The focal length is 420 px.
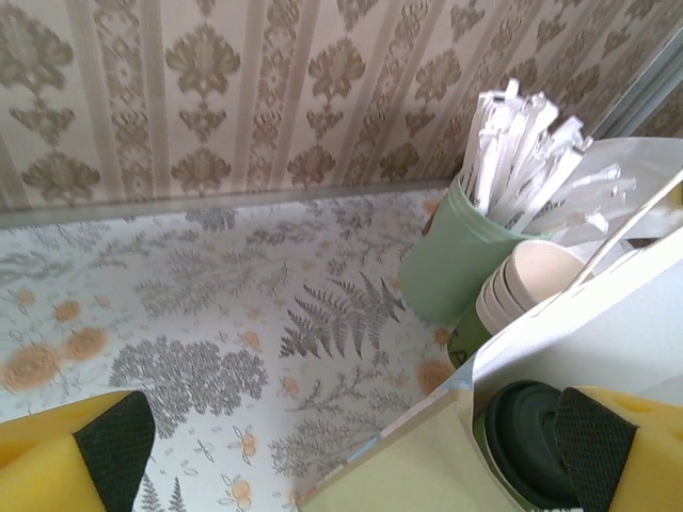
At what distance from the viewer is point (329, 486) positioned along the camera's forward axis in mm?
249

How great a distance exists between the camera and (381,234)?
54.6 centimetres

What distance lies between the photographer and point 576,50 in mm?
576

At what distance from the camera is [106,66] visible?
0.365 m

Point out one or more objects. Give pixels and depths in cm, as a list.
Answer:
- open gift bag (630,331): 28.1 cm
- round black plastic lid (534,427): 28.0 cm

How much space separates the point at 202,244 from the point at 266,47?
215 mm

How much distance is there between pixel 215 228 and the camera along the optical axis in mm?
477

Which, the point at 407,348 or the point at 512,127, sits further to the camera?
the point at 407,348

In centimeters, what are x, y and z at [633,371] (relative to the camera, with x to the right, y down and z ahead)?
(20.0, 8.0, 28.5)

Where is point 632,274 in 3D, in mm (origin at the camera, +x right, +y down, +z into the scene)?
(167, 10, 239)

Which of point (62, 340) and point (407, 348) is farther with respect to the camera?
point (407, 348)

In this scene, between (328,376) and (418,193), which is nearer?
(328,376)

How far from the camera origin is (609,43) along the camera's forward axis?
0.590 m

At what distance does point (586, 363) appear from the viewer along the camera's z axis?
31.2cm

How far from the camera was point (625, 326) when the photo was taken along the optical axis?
0.283 m

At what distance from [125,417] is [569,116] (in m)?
0.789

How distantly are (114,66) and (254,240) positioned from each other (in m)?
0.214

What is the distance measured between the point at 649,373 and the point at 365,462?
0.211 meters
